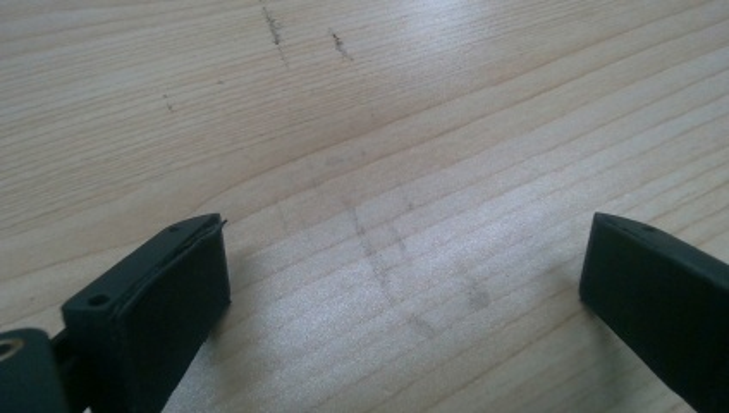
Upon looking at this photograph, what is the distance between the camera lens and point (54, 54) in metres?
0.14

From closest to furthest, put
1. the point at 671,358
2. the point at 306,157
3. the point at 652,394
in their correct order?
the point at 671,358, the point at 652,394, the point at 306,157

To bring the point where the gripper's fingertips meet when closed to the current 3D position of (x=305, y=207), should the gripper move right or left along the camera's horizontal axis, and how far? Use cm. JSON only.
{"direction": "left", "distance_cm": 2.7}

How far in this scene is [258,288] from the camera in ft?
0.32

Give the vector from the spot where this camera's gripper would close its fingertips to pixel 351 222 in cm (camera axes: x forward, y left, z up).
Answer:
(-0.7, 1.3, 0.3)

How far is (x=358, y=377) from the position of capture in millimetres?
88

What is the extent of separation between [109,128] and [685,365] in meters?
0.16

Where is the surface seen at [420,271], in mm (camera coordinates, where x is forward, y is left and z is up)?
(100, -15, -17)

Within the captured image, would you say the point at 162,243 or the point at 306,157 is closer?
the point at 162,243

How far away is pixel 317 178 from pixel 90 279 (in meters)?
0.07

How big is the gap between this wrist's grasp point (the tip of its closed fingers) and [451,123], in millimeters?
40

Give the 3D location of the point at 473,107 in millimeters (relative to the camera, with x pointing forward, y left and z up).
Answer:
(125, -36, 33)

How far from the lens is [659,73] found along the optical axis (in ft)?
0.43

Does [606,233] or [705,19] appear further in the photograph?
[705,19]

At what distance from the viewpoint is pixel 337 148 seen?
0.386ft

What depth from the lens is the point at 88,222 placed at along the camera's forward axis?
107mm

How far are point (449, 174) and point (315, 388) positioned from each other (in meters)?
0.07

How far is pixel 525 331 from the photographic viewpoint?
0.09m

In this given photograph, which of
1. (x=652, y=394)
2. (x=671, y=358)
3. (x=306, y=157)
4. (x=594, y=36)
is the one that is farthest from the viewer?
(x=594, y=36)

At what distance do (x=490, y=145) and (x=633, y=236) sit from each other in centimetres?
5.4

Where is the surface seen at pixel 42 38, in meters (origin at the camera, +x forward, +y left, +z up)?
(0.140, 0.122, 0.064)

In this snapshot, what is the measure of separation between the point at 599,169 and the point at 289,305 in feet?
0.33

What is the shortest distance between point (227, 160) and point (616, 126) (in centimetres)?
12.5

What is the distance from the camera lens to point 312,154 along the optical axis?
11.7cm

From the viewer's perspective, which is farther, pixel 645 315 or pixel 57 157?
pixel 57 157

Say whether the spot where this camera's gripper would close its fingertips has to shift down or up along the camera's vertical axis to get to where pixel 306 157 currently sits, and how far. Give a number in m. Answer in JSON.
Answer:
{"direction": "up", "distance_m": 0.023}

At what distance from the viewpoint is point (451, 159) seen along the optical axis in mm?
116
